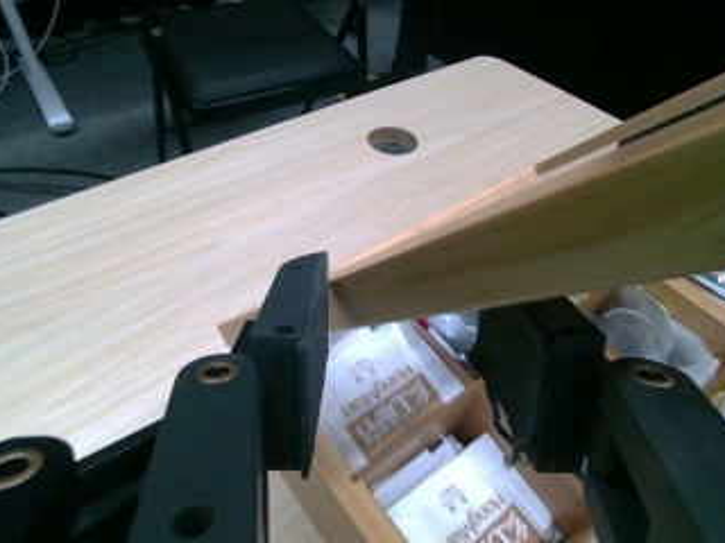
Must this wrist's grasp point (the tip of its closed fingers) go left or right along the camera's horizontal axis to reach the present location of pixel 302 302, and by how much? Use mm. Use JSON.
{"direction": "left", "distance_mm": 20}

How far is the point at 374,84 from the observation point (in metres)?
1.613

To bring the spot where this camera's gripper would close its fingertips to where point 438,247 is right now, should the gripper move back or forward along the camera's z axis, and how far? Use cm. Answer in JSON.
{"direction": "back", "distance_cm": 3.4}

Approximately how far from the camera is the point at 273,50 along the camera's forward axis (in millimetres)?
1044

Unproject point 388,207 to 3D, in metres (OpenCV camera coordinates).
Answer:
(0.022, -0.054, 0.415)

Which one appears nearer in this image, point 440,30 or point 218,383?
point 218,383

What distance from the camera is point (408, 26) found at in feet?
4.988

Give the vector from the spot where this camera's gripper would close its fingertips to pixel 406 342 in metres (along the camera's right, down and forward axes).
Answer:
(0.011, 0.027, 0.123)

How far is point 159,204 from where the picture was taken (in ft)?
1.290

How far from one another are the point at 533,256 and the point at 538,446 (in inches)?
1.32

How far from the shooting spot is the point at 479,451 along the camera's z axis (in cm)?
22.3

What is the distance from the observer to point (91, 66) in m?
1.767

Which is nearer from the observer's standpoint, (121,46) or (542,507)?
(542,507)

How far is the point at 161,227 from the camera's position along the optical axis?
1.235ft

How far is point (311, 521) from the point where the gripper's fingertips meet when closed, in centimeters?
18.0

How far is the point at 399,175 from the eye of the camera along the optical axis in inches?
17.56

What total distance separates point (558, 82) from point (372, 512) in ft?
4.176

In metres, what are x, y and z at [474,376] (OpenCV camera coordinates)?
(0.052, 0.048, 0.226)

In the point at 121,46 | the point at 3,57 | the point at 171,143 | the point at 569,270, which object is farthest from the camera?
the point at 121,46

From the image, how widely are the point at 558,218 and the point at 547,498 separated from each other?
191 mm

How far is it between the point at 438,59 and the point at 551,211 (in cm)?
169.0

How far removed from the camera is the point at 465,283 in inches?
3.13

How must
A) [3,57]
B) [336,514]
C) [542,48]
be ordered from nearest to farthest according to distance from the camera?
[336,514] < [542,48] < [3,57]

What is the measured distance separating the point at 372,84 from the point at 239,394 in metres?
1.672

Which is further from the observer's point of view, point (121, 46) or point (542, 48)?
point (121, 46)

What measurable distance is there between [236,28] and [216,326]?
3.281 ft

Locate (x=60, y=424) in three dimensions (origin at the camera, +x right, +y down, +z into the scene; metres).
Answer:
(-0.165, 0.084, 0.268)
